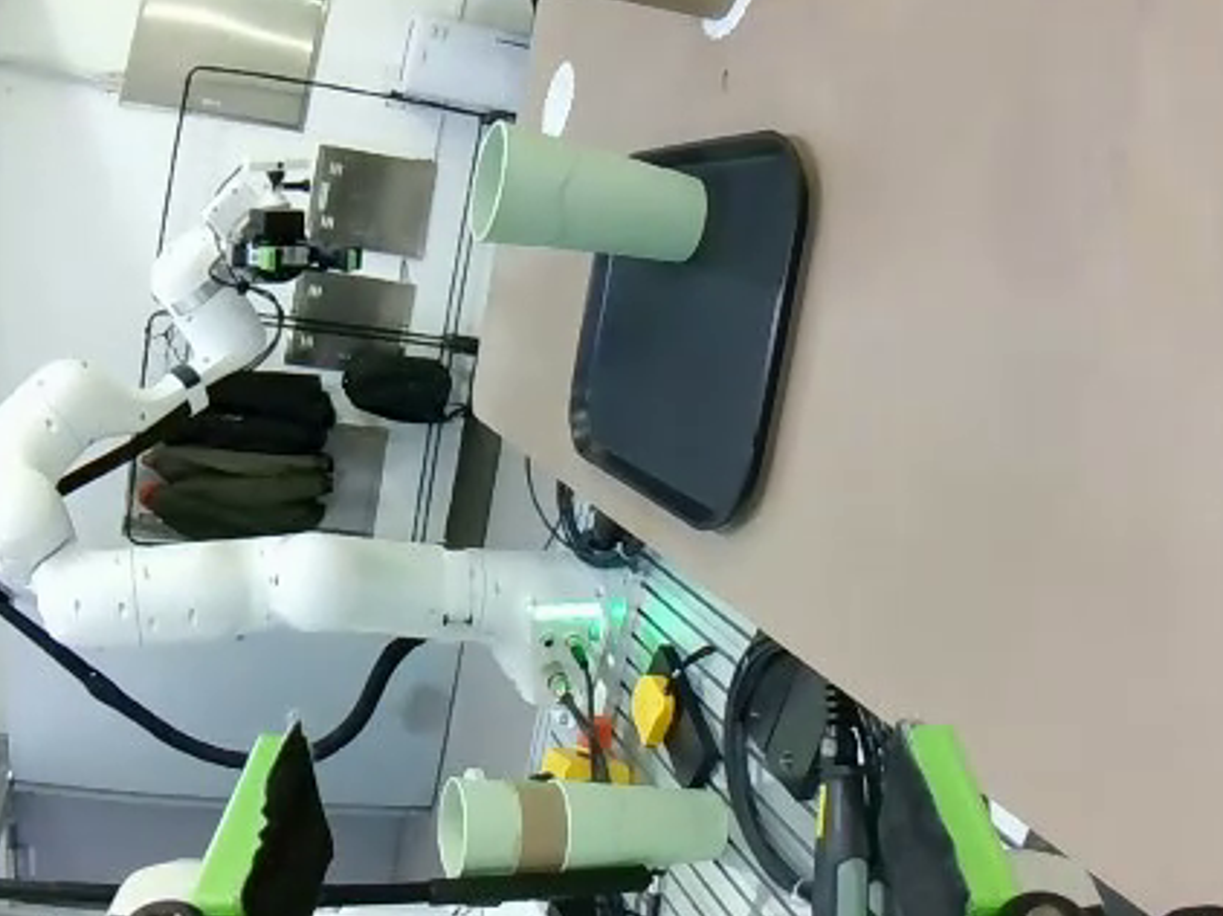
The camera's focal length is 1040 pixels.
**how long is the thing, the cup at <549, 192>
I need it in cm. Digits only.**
17.4

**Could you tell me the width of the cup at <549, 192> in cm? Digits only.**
7.0

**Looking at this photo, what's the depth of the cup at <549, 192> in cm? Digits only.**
68.9

